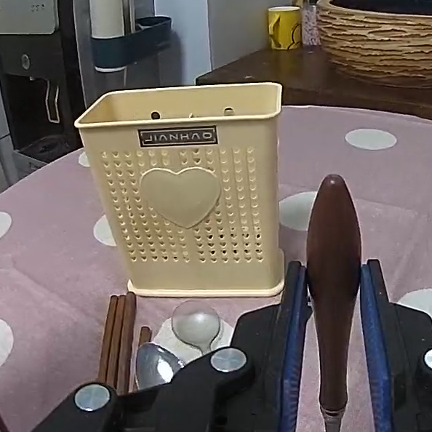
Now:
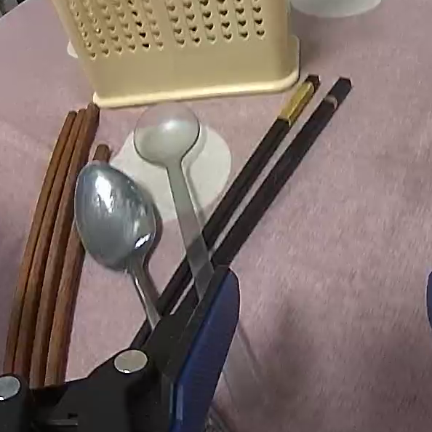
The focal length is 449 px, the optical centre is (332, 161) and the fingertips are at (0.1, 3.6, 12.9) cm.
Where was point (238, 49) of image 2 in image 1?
[243, 267]
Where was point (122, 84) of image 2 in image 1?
[155, 281]
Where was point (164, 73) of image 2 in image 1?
[187, 277]
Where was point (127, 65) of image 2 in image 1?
[160, 268]
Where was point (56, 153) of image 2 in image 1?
[107, 329]
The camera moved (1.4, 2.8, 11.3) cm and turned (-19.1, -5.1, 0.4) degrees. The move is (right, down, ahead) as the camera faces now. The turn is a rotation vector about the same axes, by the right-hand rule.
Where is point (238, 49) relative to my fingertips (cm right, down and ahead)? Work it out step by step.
Same point in image 1: (243, 267)
Lens distortion: too large to triangulate
Depth by eye ≈ 23.6 cm
Right of the camera ≈ -5.2 cm
Down from the camera ≈ -6.1 cm
Offset = (right, down, depth) − fingertips = (-5.2, -6.1, 23.6) − (0.1, 3.6, 12.9) = (-5.3, -9.7, 10.7) cm
Between the fingers? no
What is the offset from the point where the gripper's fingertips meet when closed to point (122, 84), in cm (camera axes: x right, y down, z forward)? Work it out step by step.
Same point in image 1: (155, 281)
Lens distortion: large, but it mostly cancels out here
With the camera's turn undone = (155, 281) rotated by (19.1, 5.1, -0.4) degrees = (205, 128)
Disparity in x = 205 − 122 = 83 px
Pixels from centre = 205 − 332 = -127 px
Depth = (focal length × move right − pixels from centre × move ahead) ÷ disparity = (449 × 1.4 − (-127) × 11.3) ÷ 83 = (628.6 − (-1435.1)) ÷ 83 = 2063.7 ÷ 83 = 24.9 cm
Right of the camera ≈ -12.8 cm
Down from the camera ≈ -4.7 cm
Offset = (right, down, depth) − fingertips = (-12.8, -4.7, 24.9) − (0.1, 3.6, 12.9) = (-12.9, -8.3, 12.0) cm
Between the fingers? no
